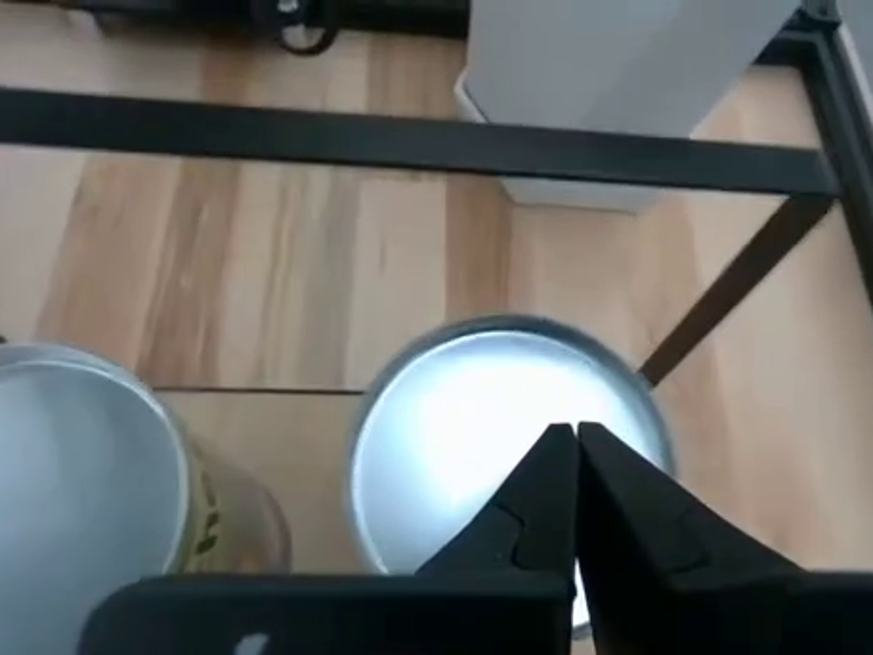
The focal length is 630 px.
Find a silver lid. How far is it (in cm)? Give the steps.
Pixel: (503, 375)
Edge pixels: (350, 481), (631, 370)
Size in pixels = sqrt((631 - 350)**2 + (481 - 370)**2) = 302 px
True size ~ 6.5 cm
Distance from the camera = focal length * true size / size in pixels = 630 * 6.5 / 302 = 13.6 cm
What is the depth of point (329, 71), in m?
0.348
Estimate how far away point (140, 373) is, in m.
0.265
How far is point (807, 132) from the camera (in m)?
0.387
